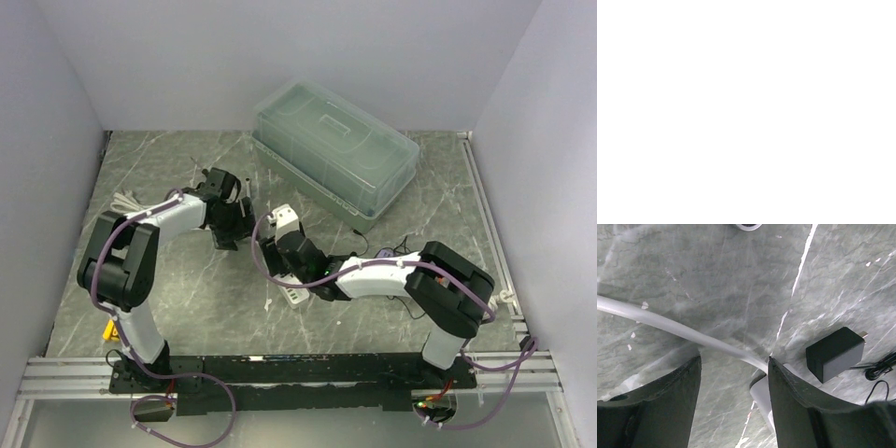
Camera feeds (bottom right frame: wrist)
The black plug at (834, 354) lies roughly 9.6cm from the fingertips.
